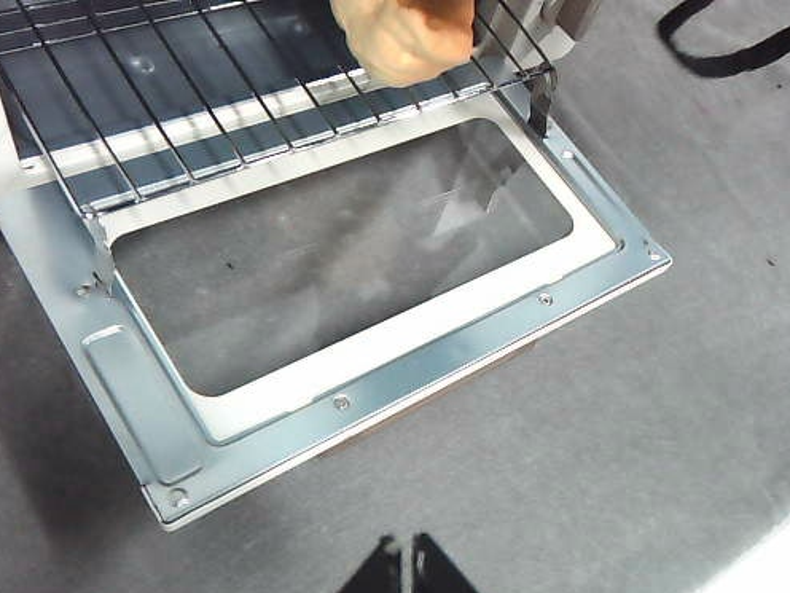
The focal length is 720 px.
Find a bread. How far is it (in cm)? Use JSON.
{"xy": [400, 35], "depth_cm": 31.9}
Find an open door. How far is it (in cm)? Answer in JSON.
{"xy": [367, 271], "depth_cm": 39.1}
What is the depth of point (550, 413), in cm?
38.0
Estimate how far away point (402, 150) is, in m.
0.437
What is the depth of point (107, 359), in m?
0.289
